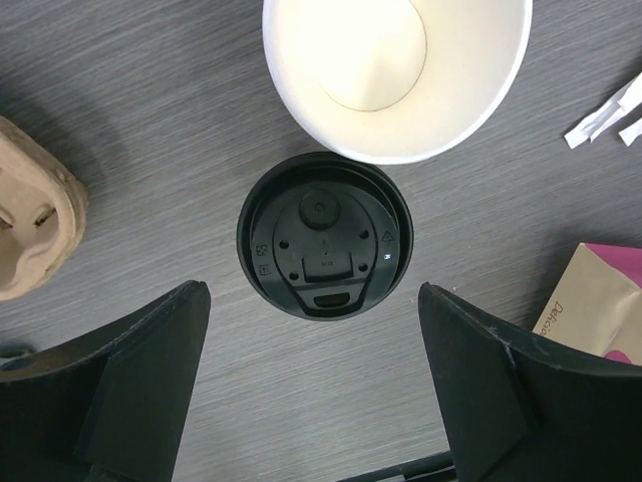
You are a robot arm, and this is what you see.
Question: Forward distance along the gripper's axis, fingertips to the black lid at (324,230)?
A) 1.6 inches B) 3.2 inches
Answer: A

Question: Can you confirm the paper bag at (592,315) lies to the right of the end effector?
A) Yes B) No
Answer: A

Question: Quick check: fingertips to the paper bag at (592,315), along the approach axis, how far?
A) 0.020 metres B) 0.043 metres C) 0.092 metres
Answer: B

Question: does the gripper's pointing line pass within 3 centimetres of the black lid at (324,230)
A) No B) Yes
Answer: B

